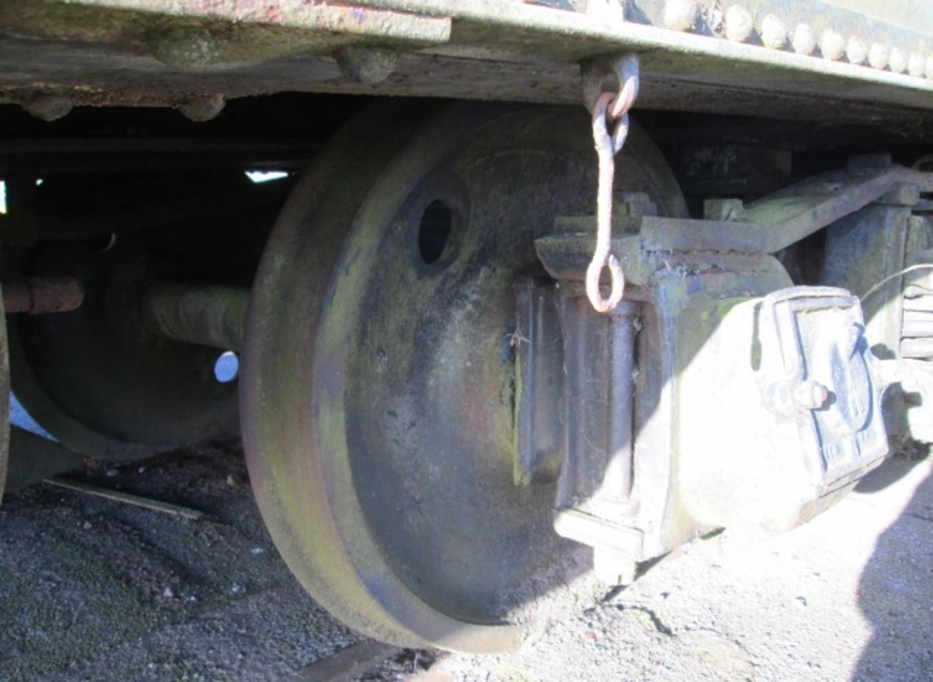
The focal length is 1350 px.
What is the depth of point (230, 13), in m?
1.39
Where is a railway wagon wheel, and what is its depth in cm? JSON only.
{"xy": [416, 364], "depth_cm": 226.2}
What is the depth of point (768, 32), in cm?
182.1
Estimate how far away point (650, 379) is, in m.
2.16
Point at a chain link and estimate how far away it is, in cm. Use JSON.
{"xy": [606, 176], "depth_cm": 173.6}
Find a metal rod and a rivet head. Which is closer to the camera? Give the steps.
Metal rod: pixel (127, 498), depth ≈ 328.3 cm
Rivet head: pixel (185, 47), depth ≈ 143.7 cm
Compare the depths: 143.7 < 328.3
Closer to the camera: rivet head
